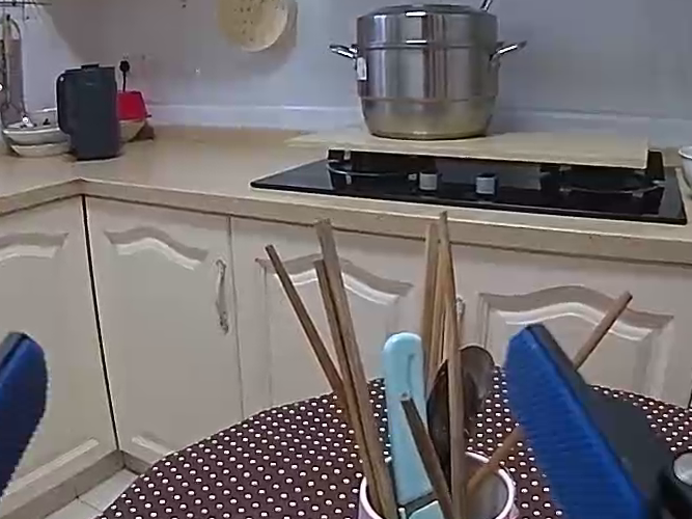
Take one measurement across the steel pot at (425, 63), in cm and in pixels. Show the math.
Actual span ≈ 29.0 cm
Edge pixels: (362, 106), (497, 35)
Span in the image = √((497 - 362)² + (106 - 35)²) = 153 px
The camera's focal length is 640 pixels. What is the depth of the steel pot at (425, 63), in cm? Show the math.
Depth = focal length · actual span / span in the image = 640 · 29.0 / 153 = 121.3 cm
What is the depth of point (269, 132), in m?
1.759
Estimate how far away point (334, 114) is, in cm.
164.8
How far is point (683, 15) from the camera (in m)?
1.129
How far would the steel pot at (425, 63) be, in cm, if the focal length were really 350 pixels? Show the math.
Depth = focal length · actual span / span in the image = 350 · 29.0 / 153 = 66.3 cm
